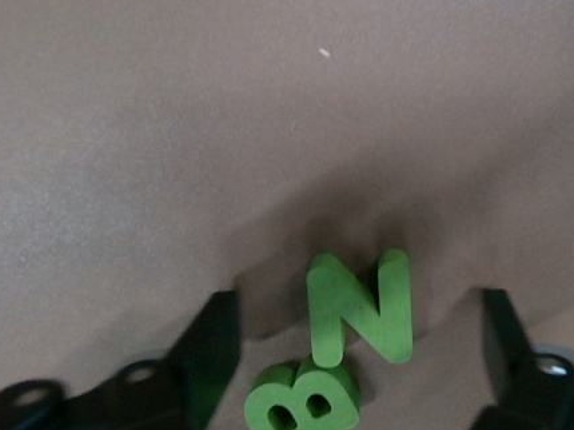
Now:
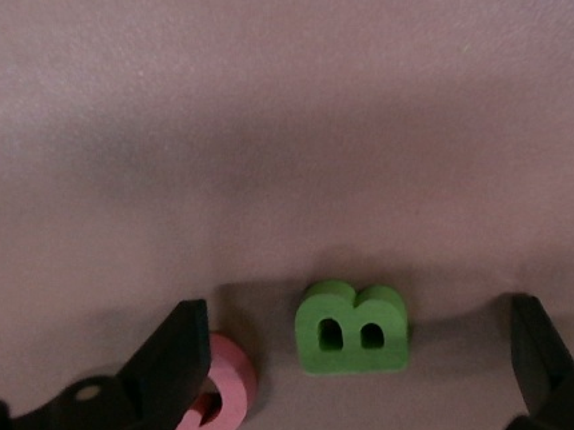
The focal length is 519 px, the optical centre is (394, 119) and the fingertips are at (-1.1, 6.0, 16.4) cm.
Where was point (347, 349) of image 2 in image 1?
[301, 425]
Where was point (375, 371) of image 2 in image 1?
out of view
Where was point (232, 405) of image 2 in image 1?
out of view
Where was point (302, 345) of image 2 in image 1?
out of view
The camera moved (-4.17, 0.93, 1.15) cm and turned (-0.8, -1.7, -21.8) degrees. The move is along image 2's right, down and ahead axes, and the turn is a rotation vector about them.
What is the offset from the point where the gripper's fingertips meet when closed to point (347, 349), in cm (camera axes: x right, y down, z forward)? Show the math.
Match in image 1: (301, 425)
Lens distortion: small
With the camera's turn undone = (301, 425) rotated by (0.8, 1.7, 21.8) degrees = (213, 361)
Shift in x = 213 - 347 = -134 px
Pixels from centre = 213 - 394 = -181 px
Depth = (focal length * move right - pixels from centre * move ahead) / shift = (519 * (-4.17) - (-181) * 1.15) / (-134) = (-2164.23 - (-208.15)) / (-134) = -1956.08 / (-134) = 14.6 cm
Right of the camera = (x - centre x) * depth / focal length = (347 - 394) * 14.6 / 519 = -1.3 cm
Down from the camera = (y - centre y) * depth / focal length = (349 - 119) * 14.6 / 519 = 6.5 cm
From the fingertips = (right, down, depth) - fingertips = (-1.3, 6.5, 14.6) - (-1.1, 6.0, 16.4) = (-0.2, 0.5, -1.8) cm
Is that point where the fingertips would close? yes
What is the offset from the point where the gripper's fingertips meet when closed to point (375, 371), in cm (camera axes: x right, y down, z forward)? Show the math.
Match in image 1: out of view, so can't triangulate
Depth by eye: about 14.6 cm
Right of the camera = (x - centre x) * depth / focal length = (375 - 394) * 14.6 / 519 = -0.5 cm
Down from the camera = (y - centre y) * depth / focal length = (371 - 119) * 14.6 / 519 = 7.1 cm
From the fingertips = (right, down, depth) - fingertips = (-0.5, 7.1, 14.6) - (-1.1, 6.0, 16.4) = (0.6, 1.1, -1.8) cm
Is that point where the fingertips would close? yes
